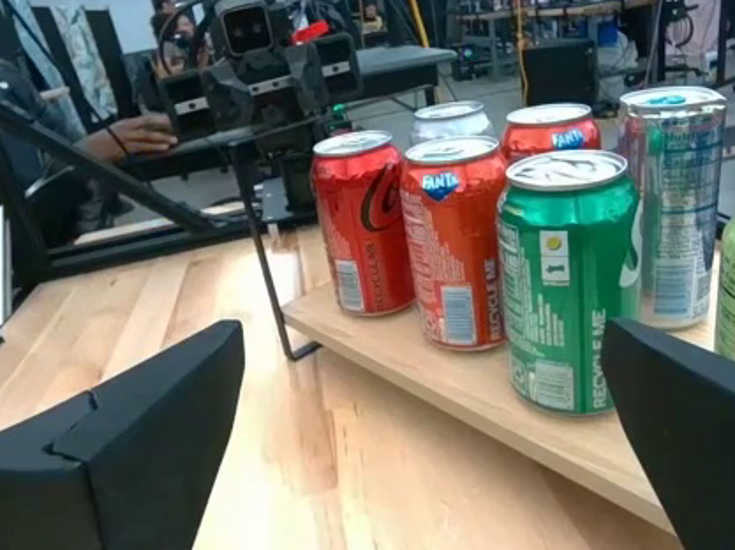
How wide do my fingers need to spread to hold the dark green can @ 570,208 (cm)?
6.3
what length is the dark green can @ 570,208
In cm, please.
12.9
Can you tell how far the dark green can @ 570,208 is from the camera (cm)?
24.8
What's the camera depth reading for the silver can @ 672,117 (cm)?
29.7
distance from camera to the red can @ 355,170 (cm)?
36.9
